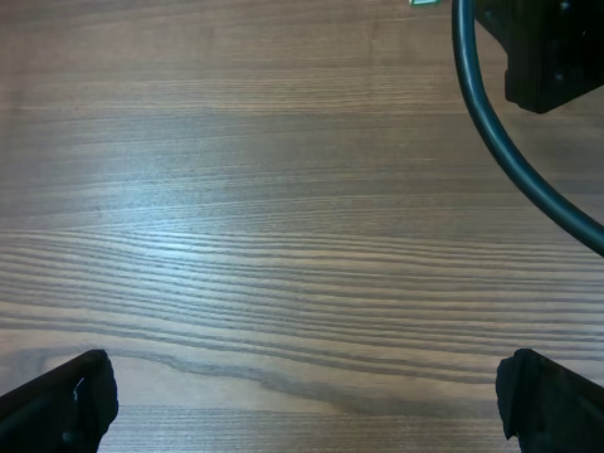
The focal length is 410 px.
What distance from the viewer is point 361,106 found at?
0.391 m

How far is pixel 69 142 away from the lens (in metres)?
0.415

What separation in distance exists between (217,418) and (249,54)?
344 millimetres

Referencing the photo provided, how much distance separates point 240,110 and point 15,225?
24.7 cm

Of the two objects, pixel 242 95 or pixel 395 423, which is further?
pixel 242 95

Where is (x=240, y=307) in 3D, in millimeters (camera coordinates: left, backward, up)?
(54, -362, -71)

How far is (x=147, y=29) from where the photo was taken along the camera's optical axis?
0.435m

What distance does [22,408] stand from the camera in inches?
2.70

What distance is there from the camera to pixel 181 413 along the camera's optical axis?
0.349 m

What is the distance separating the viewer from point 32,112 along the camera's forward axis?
0.428 metres

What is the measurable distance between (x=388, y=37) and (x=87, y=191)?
33.3 cm

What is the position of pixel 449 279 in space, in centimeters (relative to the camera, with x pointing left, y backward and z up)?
(-12.8, -34.9, -4.6)

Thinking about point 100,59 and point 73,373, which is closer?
point 73,373

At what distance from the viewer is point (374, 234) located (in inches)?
14.30

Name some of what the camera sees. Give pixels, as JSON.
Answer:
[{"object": "black cable", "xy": [539, 189]}]

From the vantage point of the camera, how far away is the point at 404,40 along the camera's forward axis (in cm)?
40.2

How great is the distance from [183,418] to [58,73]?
370 millimetres

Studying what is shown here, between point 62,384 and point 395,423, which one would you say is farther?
point 395,423
